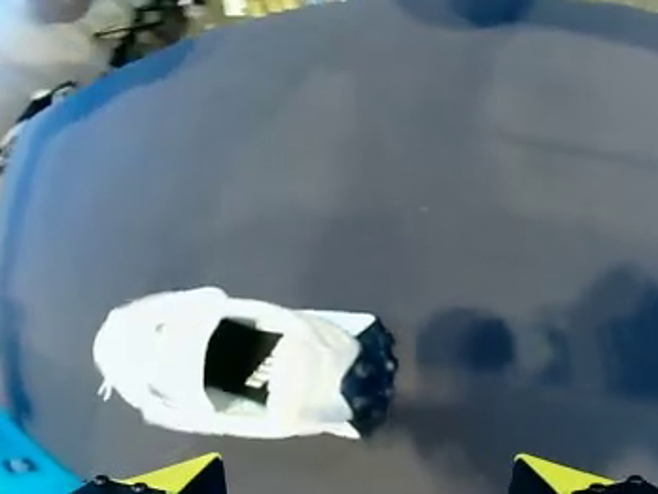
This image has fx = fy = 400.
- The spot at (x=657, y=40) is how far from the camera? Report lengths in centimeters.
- 26.5 cm
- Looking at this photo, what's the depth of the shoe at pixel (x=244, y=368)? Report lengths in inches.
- 11.4 in
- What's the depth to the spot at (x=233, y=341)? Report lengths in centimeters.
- 29.8 cm
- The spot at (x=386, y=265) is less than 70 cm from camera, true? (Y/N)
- Y
